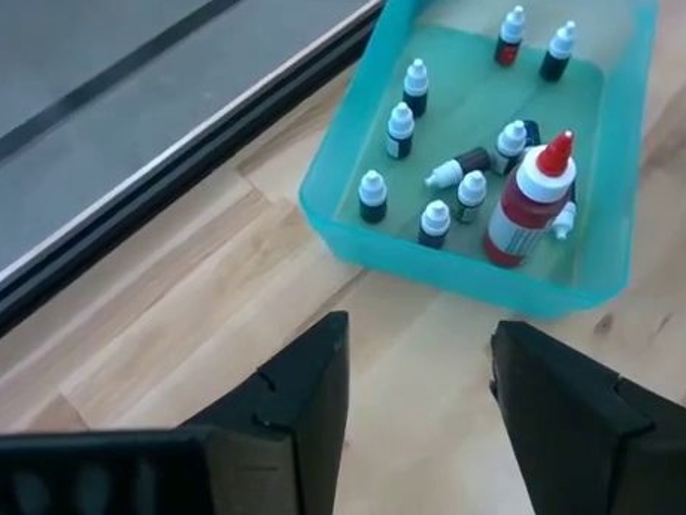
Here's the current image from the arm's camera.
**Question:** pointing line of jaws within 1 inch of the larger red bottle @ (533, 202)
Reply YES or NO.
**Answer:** NO

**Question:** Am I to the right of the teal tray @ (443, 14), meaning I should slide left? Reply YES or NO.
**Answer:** NO

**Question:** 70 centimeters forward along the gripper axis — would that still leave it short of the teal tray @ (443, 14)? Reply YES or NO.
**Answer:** NO

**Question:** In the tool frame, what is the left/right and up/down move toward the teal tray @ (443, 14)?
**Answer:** right 4.1 centimeters and up 10.6 centimeters

